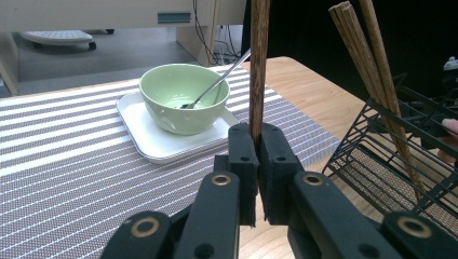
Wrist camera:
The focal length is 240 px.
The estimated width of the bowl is one hundred twelve millimetres.
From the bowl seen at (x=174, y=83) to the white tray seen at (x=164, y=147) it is one hundred seven millimetres.
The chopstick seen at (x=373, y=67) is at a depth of two hundred five millimetres.
